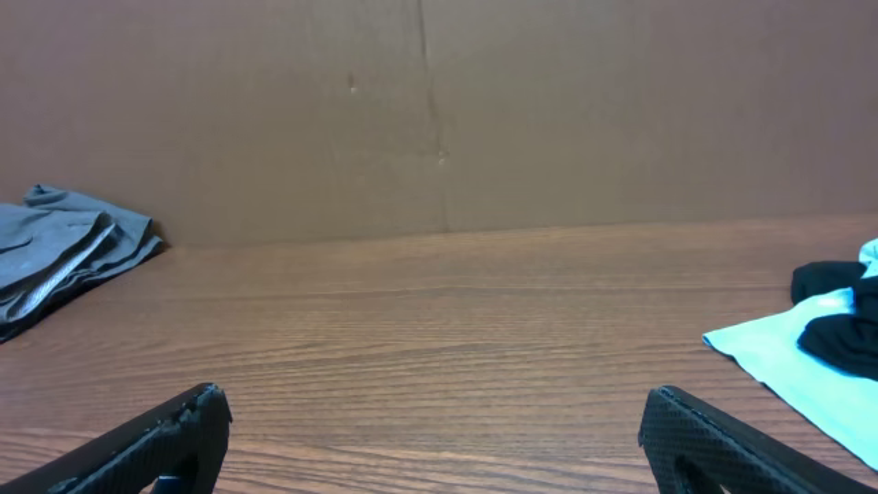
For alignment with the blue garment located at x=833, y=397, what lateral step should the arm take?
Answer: 26.8 centimetres to the right
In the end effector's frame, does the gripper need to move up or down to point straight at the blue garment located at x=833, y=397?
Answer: down
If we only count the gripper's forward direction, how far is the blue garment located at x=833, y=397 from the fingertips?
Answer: approx. 15.9 centimetres
